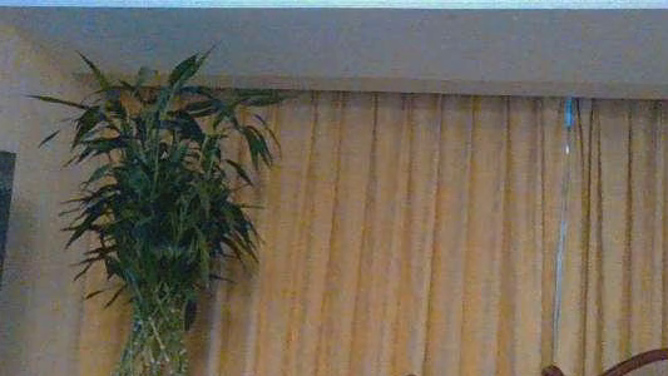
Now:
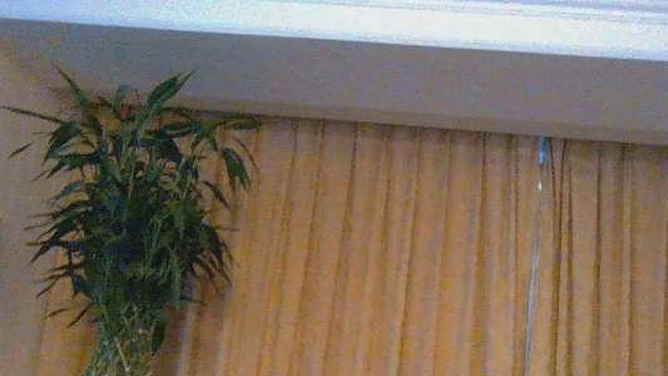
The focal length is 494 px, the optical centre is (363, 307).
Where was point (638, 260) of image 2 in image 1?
out of view
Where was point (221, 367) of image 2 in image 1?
[251, 343]
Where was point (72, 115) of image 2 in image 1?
[96, 100]
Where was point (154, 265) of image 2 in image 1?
[183, 245]
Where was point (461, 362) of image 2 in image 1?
[489, 332]
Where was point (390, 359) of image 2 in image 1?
[417, 330]
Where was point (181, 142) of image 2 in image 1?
[202, 121]
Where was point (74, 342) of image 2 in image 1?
[111, 322]
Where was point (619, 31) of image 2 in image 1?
out of view
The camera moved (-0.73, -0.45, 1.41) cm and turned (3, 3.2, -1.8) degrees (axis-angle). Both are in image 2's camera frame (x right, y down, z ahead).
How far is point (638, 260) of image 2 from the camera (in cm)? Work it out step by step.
Match in image 1: out of view, so can't triangulate
Estimated depth ~ 254.3 cm
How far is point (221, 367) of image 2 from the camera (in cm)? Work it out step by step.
Match in image 1: (251, 343)
Lens distortion: small
With the camera's turn undone = (251, 343) rotated by (-3, -3.2, 1.8) degrees = (219, 366)
Disparity in x = 219 - 221 = -2 px, too small to triangulate
Estimated depth ~ 251.4 cm
